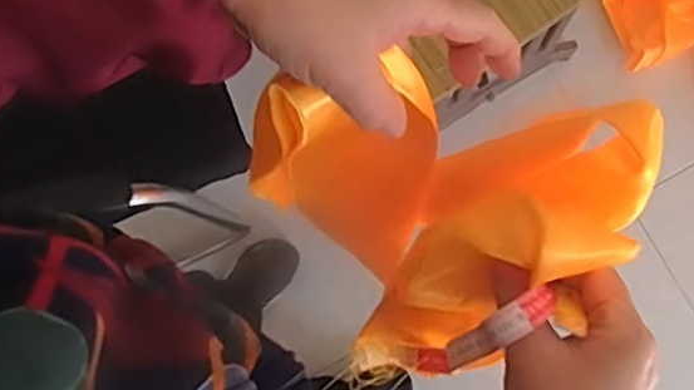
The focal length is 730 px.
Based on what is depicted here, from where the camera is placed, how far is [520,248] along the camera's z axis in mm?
336

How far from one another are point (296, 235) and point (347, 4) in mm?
995

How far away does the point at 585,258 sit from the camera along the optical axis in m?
0.322

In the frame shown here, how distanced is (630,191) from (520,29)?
12.37 inches

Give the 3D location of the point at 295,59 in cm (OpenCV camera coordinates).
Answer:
(-1.9, -5.2, 27.9)

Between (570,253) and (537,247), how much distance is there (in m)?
0.015

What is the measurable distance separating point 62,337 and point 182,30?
0.110 m

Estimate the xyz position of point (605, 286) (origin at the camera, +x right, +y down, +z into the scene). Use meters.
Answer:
(0.121, 0.042, 0.334)

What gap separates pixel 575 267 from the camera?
32.5 centimetres

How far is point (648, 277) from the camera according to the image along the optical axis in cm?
123.3

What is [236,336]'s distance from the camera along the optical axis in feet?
1.482

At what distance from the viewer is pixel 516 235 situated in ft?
1.106

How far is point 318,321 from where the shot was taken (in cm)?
125.3

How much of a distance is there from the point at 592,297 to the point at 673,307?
103.2 centimetres

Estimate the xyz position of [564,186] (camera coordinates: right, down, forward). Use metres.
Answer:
(0.101, -0.004, 0.328)

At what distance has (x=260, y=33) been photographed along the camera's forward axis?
27.9 cm

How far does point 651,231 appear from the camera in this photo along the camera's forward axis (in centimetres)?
126.3
